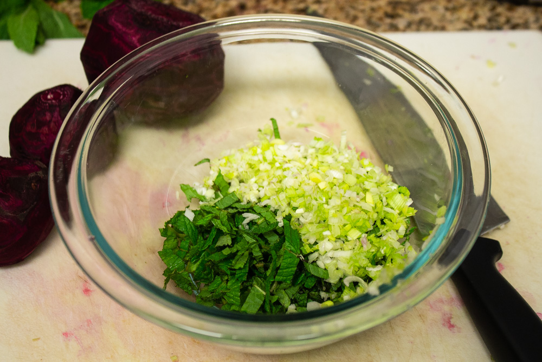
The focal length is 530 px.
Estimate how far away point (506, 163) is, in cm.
32.4
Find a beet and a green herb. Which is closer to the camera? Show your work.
Beet: at (40, 122), depth ≈ 30.0 cm
Green herb: at (239, 257), depth ≈ 25.7 cm
Comparison: 25.7 < 30.0
Closer to the camera: green herb
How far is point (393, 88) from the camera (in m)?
0.297
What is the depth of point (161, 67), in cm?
29.3
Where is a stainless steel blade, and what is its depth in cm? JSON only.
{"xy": [399, 135], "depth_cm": 30.1}
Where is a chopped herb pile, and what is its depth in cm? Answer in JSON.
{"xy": [289, 229], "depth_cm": 26.5}
